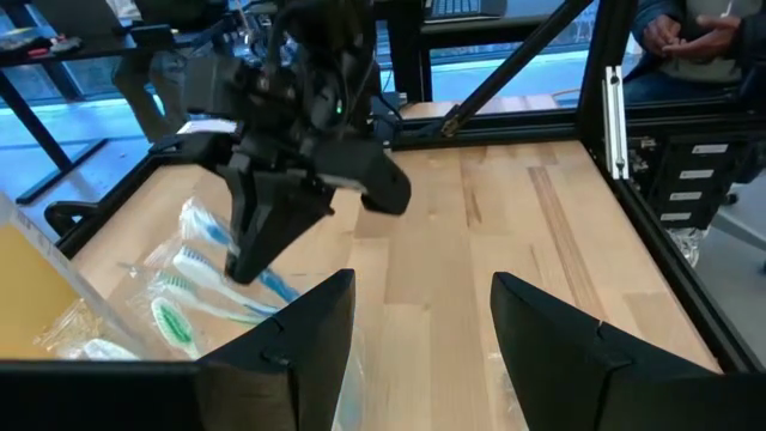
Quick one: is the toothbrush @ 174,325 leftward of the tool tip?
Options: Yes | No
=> Yes
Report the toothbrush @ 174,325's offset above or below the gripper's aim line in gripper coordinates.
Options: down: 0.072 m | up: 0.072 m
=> down: 0.072 m
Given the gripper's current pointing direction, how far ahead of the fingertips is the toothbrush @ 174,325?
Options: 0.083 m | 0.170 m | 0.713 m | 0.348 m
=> 0.083 m
